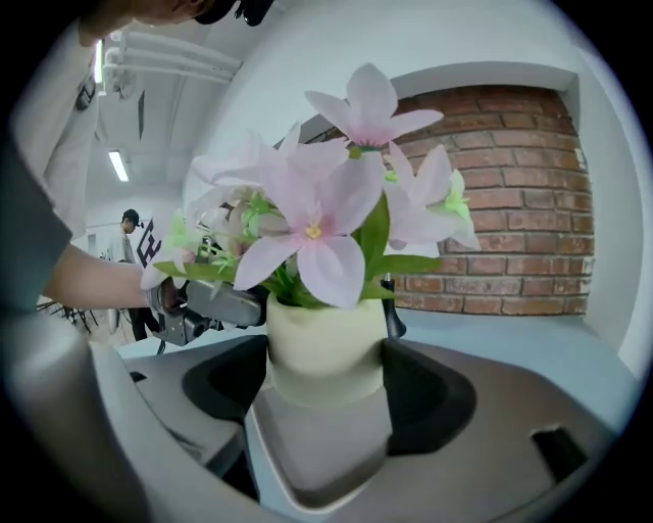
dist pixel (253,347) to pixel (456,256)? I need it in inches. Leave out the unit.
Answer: 19.2
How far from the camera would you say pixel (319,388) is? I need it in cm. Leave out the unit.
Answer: 6.6
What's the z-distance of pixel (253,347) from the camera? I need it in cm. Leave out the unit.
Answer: 7.0
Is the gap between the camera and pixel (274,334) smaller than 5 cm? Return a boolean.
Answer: false
